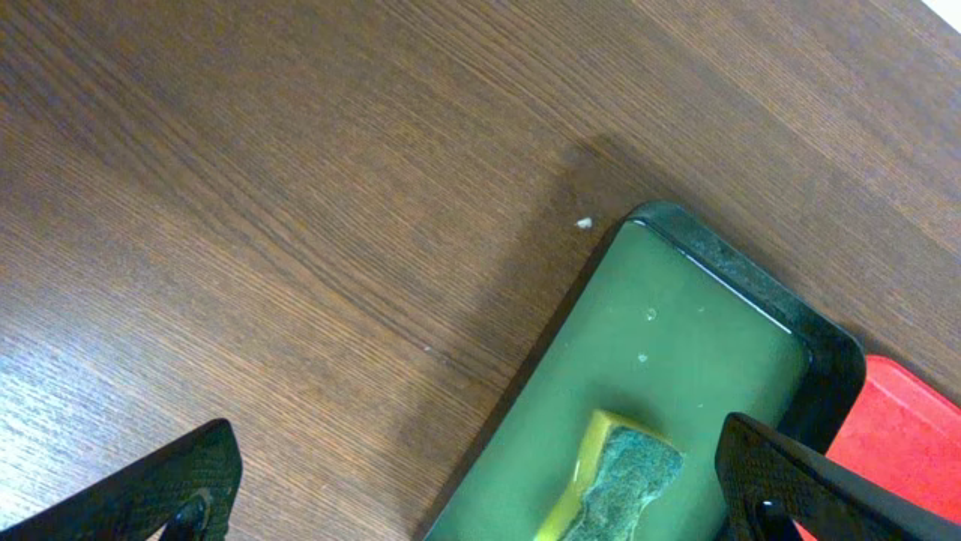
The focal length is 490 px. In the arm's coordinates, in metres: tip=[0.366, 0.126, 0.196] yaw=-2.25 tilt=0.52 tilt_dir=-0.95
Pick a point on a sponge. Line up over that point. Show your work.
Sponge: at (628, 463)
Spot straight below the gripper: (426, 341)
Offset right in the picture ≈ 0.120 m
Offset up in the picture ≈ -0.070 m
Picture right, in the arm's axes = (cos(yaw), sin(yaw)) = (cos(-2.25), sin(-2.25)) = (-0.628, -0.778)
Picture up, in the arm's axes = (-sin(yaw), cos(yaw)) = (0.778, -0.628)
Move = offset right × picture right + offset up × picture up = 0.120 × (-0.628, -0.778) + (-0.070) × (0.778, -0.628) = (-0.130, -0.049) m
Goal = tip + move = (0.366, 0.126) + (-0.130, -0.049) = (0.236, 0.077) m
Distance to move = √((-0.130)² + (-0.049)²) = 0.139 m
Lined up already (within 0.02 m)? 0.139 ≥ 0.02, so no
